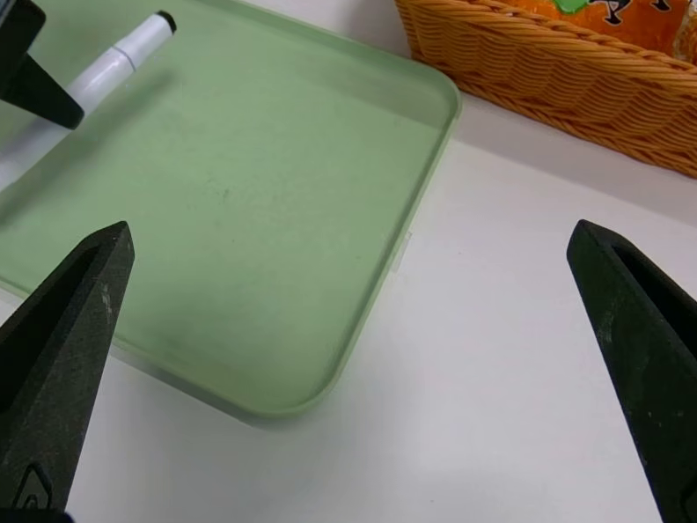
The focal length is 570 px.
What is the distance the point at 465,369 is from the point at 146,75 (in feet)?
0.94

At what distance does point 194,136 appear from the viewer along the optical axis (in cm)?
36.2

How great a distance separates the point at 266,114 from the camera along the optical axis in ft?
1.24

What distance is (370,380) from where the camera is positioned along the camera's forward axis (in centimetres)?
29.6

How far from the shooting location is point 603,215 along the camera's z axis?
0.37m

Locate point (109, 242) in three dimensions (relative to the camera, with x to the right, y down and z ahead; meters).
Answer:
(-0.046, -0.004, 0.107)

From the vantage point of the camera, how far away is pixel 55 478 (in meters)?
0.08

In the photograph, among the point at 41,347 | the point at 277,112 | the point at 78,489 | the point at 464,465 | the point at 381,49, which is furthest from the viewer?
the point at 381,49

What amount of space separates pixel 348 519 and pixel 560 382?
0.432ft

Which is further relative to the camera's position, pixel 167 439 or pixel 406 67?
pixel 406 67

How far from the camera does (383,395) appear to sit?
0.958ft

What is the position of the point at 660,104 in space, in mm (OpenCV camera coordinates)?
(177, -90, 341)

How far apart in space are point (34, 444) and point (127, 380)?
223 millimetres

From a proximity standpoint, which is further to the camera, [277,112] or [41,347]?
[277,112]

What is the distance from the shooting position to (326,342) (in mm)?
302

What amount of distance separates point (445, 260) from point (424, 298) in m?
0.03

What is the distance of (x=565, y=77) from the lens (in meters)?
0.35
